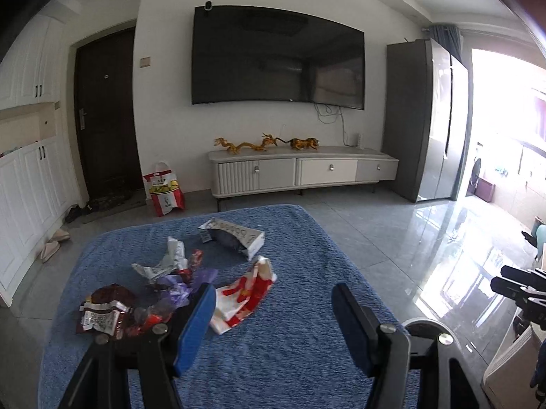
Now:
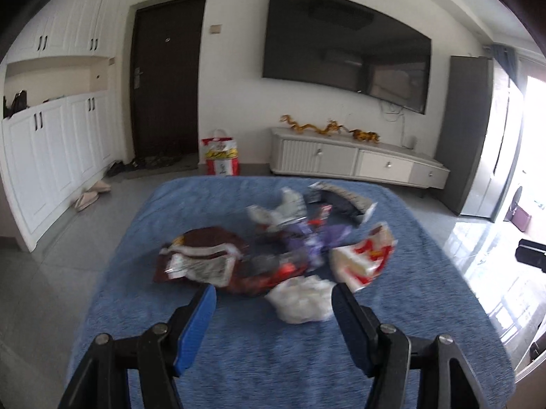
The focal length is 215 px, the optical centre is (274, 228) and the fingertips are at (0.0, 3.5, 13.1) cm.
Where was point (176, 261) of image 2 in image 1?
[87, 316]
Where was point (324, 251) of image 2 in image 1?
[195, 296]
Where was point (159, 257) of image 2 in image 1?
[79, 313]
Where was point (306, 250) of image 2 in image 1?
[171, 301]
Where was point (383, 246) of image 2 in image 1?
[255, 284]
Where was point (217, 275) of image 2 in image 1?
[109, 327]
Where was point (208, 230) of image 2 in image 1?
[109, 287]
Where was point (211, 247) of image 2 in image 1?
[108, 303]
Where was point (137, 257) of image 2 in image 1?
[70, 312]
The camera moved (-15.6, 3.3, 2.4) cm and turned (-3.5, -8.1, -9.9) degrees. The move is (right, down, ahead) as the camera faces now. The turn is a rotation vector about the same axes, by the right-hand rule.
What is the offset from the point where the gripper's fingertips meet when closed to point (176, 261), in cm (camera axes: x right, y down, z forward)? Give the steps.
Match in image 1: (87, 316)
Lens distortion: too large to triangulate
Estimated depth ≈ 24.1 cm
Right of the camera ≈ -11.9 cm
Down from the camera ≈ 3.9 cm
From the fingertips = (right, down, depth) − fingertips = (-11.9, 3.9, 24.1) − (0.0, 3.5, 13.1) = (-11.9, 0.4, 11.0) cm
Between the fingers? no
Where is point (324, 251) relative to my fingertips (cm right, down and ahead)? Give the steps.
Match in image 1: (195, 296)
Lens distortion: too large to triangulate
Estimated depth ≈ 28.7 cm
Right of the camera ≈ 6.9 cm
Down from the camera ≈ 3.0 cm
From the fingertips = (right, down, depth) − fingertips = (6.9, 3.0, 28.7) − (0.0, 3.5, 13.1) = (6.9, -0.5, 15.6) cm
Between the fingers? no
